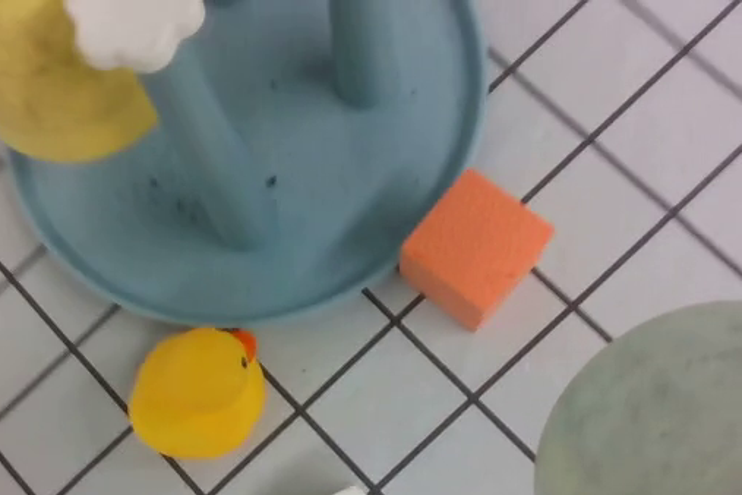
**Question:** Can you tell how far the yellow duck is from the camera, in mm?
**Answer:** 301 mm

**Question:** Tell me the width of the yellow duck in the real world. (in mm)
**Answer:** 48 mm

**Question:** I'm wondering how far the blue stand at pixel column 246, row 220 is from the yellow cup at pixel column 41, row 75. (in mm)
**Answer:** 95 mm

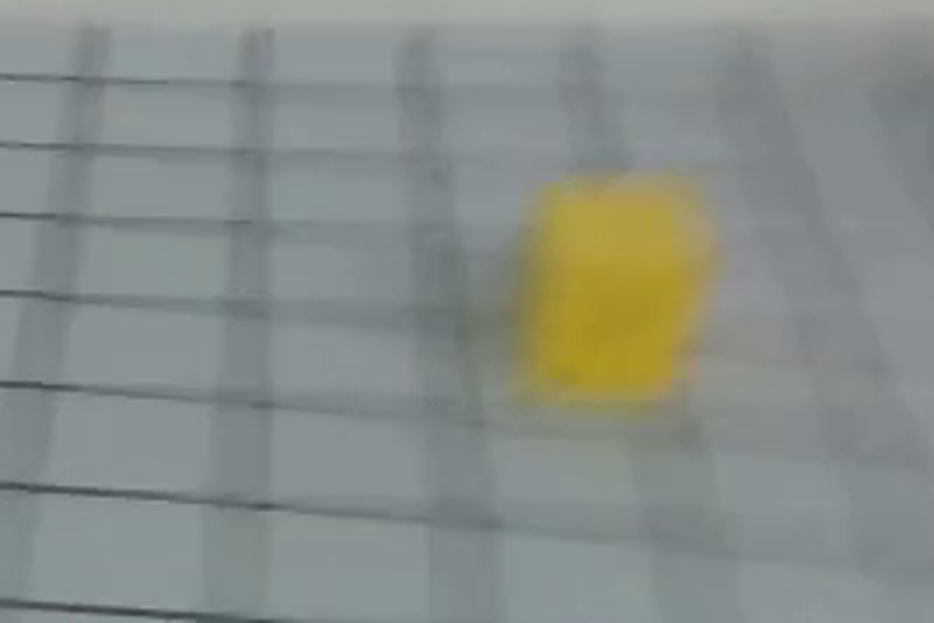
**Question:** Can you tell how far the yellow cube is from the camera, in mm?
**Answer:** 473 mm

**Question:** Tell me the width of the yellow cube in the real world. (in mm)
**Answer:** 42 mm

